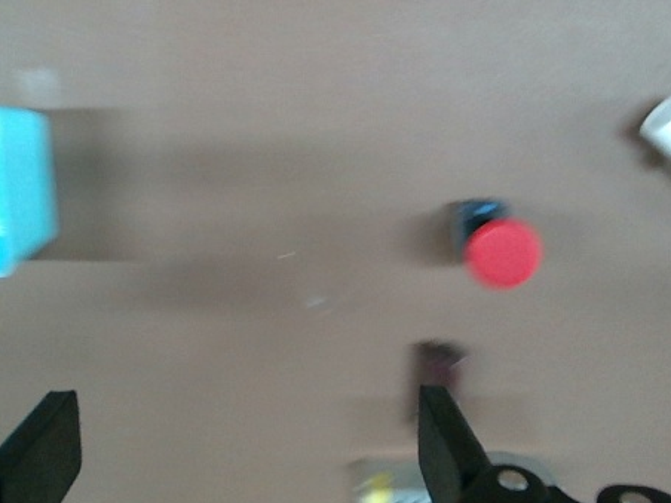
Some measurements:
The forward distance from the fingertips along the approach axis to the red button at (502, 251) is 152mm.
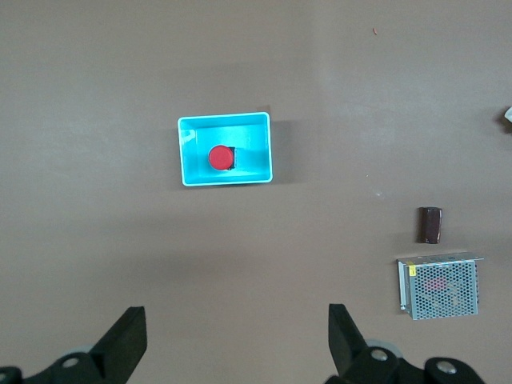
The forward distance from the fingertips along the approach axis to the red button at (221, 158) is 299mm.
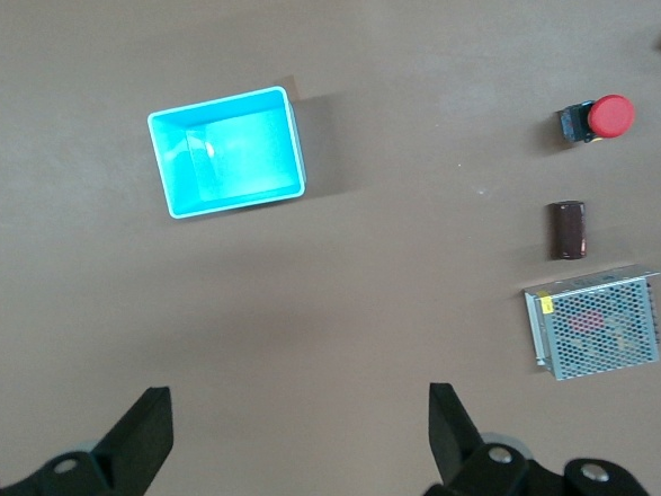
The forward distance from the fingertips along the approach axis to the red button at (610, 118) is 249mm.
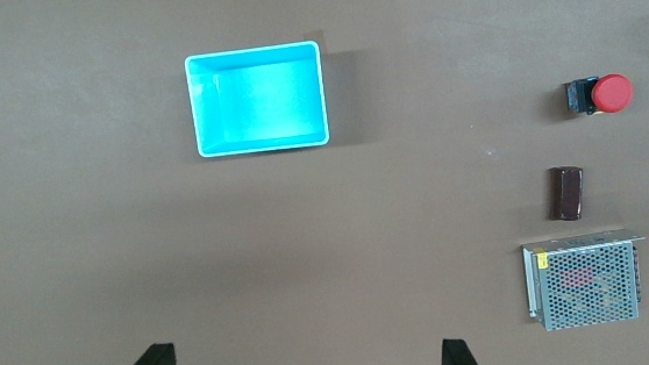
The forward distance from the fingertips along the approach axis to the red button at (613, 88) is 303mm.
